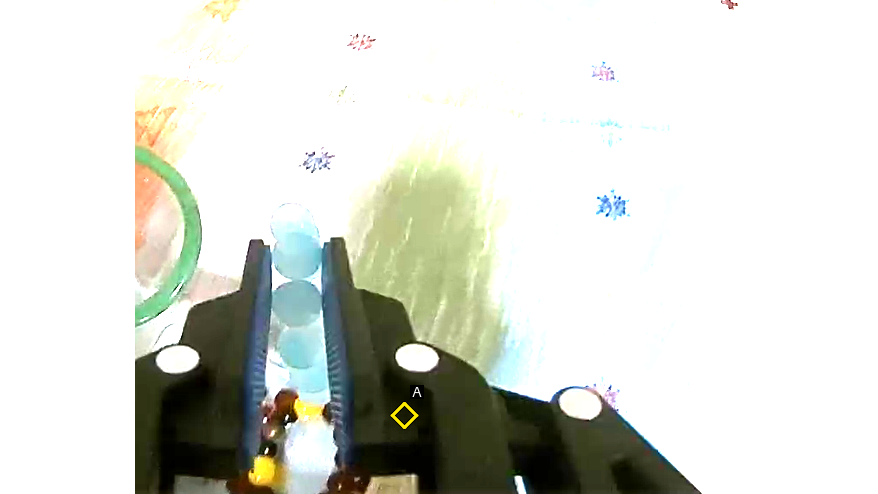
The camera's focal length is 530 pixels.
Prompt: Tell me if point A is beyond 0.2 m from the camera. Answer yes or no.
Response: no

